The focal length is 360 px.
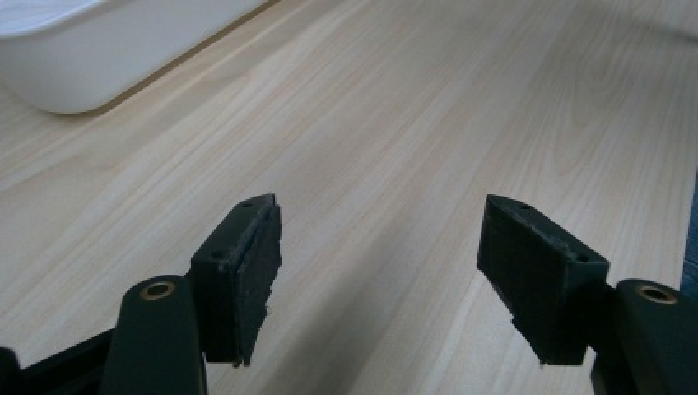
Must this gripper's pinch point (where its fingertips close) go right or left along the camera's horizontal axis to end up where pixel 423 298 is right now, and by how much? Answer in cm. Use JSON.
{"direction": "right", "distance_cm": 2.2}

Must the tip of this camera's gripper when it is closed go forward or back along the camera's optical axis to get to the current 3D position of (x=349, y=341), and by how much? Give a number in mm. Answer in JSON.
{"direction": "forward", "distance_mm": 25}

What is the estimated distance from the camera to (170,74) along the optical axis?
0.189m

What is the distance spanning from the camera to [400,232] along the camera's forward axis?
0.163 m

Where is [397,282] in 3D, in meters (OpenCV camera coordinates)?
(0.021, 0.036, 0.152)

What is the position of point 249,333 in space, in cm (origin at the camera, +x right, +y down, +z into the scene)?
(-2.1, 2.9, 7.6)

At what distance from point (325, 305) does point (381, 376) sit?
0.110 ft

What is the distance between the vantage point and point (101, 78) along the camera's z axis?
0.156 meters

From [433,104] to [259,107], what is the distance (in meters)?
0.097

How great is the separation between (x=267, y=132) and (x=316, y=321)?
95mm

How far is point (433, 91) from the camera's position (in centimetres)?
21.0

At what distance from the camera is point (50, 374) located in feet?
0.185

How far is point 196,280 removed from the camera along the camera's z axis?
0.221 ft

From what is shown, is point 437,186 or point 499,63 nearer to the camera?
point 437,186

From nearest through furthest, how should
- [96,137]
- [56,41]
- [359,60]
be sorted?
[56,41] < [96,137] < [359,60]

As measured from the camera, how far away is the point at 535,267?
77 millimetres

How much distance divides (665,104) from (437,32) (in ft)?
0.515

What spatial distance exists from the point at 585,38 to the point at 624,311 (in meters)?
0.268

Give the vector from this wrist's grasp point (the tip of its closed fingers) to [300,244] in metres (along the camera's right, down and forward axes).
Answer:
(-0.031, 0.013, 0.041)

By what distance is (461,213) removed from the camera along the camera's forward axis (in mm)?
172

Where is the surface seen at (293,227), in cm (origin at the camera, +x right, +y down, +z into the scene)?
(-2.4, 1.3, 15.7)

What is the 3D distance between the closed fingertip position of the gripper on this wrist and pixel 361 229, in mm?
49

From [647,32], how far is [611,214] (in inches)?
7.33

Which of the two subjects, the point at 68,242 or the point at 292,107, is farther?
the point at 292,107

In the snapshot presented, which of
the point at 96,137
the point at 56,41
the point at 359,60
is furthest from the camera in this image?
the point at 359,60

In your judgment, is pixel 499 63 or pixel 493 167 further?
pixel 499 63

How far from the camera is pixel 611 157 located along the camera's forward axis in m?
0.203
